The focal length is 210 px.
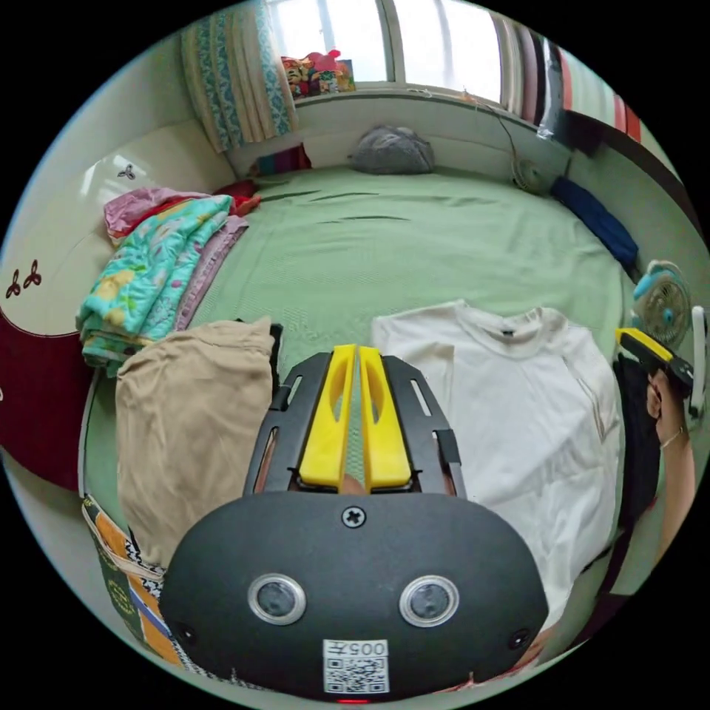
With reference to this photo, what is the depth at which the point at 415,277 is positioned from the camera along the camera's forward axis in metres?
0.367

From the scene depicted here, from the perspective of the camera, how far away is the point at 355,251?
42.2 cm

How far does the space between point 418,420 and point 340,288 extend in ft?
1.099

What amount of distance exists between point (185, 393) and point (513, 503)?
44.7 centimetres

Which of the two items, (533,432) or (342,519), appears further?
(533,432)

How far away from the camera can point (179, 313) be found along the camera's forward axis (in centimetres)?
34.9

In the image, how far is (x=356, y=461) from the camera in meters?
0.237

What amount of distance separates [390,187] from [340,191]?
0.630 ft

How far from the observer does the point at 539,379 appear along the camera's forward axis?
0.263 meters

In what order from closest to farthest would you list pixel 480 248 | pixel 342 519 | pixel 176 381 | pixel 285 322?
pixel 342 519 < pixel 176 381 < pixel 285 322 < pixel 480 248

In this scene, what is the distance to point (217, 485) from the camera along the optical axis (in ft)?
0.561

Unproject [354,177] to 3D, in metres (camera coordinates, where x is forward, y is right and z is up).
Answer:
(0.703, -0.020, 0.815)

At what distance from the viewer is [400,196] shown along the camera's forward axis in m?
0.569

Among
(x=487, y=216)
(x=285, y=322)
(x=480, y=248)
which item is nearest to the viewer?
(x=285, y=322)

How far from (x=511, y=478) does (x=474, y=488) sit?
0.185 feet

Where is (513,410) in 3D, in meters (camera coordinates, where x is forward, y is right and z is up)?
(0.248, 0.226, -0.072)

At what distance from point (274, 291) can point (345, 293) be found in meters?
0.155

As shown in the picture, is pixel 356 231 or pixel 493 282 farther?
pixel 356 231

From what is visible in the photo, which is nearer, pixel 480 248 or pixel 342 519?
pixel 342 519

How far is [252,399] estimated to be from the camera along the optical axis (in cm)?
20.8

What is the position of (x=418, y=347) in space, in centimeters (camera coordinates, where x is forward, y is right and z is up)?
(29.8, 8.9, 1.9)

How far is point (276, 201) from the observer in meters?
0.644

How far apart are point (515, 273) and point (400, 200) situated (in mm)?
437
